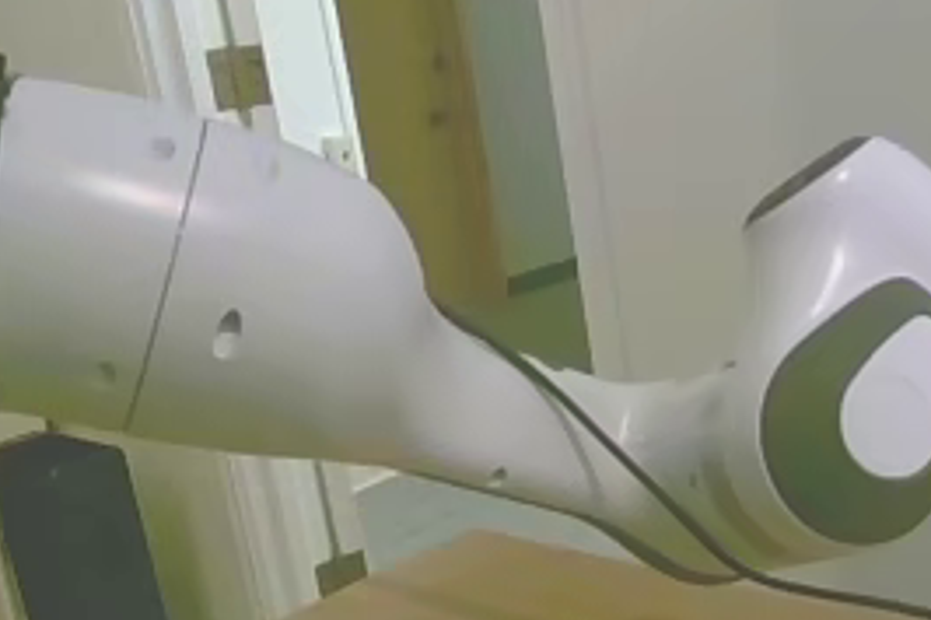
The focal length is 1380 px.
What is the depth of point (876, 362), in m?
0.520
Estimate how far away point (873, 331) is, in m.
0.523
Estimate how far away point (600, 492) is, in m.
0.600
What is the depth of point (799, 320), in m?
0.538
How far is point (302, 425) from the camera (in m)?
0.448
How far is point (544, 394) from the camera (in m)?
0.590
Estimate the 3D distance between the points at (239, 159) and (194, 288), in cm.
4.6
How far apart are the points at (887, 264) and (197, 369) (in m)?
0.270
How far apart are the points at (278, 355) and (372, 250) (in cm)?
4.6
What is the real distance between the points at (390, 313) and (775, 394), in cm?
14.9
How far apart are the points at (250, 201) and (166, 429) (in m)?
0.080
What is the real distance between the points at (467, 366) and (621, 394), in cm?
8.3
